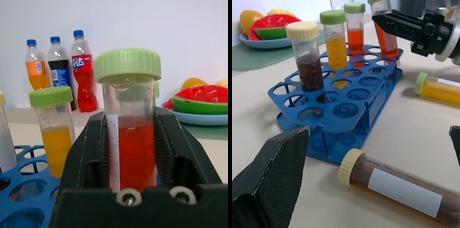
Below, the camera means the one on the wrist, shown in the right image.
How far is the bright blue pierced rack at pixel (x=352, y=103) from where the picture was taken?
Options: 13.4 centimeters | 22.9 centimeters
22.9 centimeters
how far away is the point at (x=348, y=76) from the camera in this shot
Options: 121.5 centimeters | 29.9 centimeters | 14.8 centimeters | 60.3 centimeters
29.9 centimeters
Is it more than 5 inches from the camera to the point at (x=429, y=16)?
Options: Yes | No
Yes
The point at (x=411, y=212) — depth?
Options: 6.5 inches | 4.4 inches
6.5 inches
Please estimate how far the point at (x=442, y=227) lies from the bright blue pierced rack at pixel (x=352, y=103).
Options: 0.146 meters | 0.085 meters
0.146 meters
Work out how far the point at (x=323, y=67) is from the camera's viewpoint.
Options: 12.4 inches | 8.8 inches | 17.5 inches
12.4 inches
